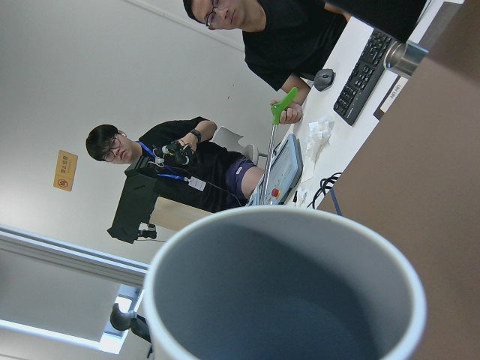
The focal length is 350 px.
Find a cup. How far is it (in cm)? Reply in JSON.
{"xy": [279, 281], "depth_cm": 15.8}
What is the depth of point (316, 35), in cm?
139.1
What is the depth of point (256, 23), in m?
1.425
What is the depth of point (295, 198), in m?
1.074
